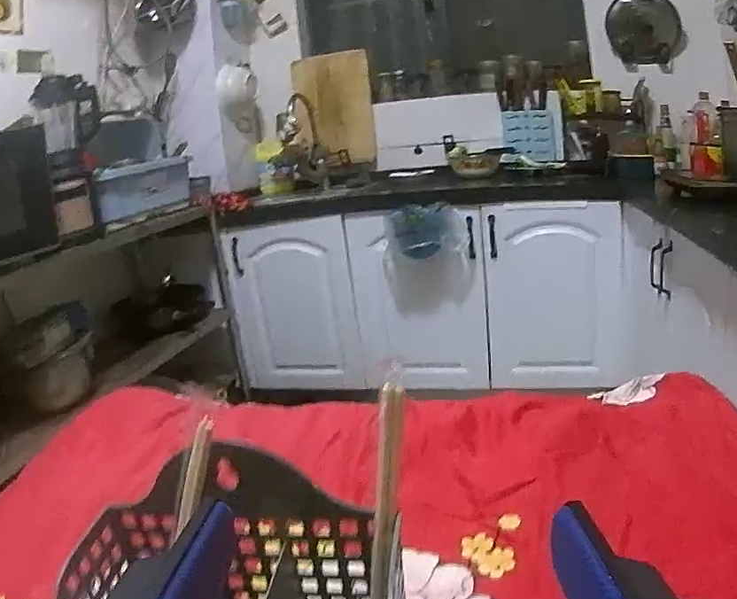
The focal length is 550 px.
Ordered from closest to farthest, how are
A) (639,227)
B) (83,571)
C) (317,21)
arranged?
1. (83,571)
2. (639,227)
3. (317,21)

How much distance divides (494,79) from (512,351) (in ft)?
3.542

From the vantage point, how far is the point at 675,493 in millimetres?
369

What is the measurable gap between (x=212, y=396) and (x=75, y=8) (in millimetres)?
1424

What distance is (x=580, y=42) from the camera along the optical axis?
181.2cm

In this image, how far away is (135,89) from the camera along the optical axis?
1830 mm

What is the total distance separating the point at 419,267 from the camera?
1623 millimetres

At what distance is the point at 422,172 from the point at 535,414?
5.197ft

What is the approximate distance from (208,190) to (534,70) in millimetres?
1277

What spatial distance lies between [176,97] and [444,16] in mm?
1110

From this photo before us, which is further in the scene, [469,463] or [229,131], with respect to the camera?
[229,131]

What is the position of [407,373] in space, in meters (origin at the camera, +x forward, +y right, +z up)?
(1.751, 0.127, -0.239)

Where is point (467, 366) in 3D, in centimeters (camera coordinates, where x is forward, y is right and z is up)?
(168.7, 31.1, -20.8)

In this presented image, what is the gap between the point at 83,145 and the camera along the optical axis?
1225 mm

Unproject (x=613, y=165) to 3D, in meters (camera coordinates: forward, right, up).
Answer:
(1.639, 0.798, 0.465)

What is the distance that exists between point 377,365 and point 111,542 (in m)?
1.515

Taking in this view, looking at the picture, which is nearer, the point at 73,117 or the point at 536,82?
the point at 73,117

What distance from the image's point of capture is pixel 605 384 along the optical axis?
1.570 metres

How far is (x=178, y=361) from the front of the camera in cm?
171.7

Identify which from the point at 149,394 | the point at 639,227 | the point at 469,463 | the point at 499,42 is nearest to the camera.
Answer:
the point at 469,463

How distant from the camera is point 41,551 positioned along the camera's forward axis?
401 millimetres

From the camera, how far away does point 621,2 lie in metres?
1.641

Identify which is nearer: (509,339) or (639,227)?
(639,227)
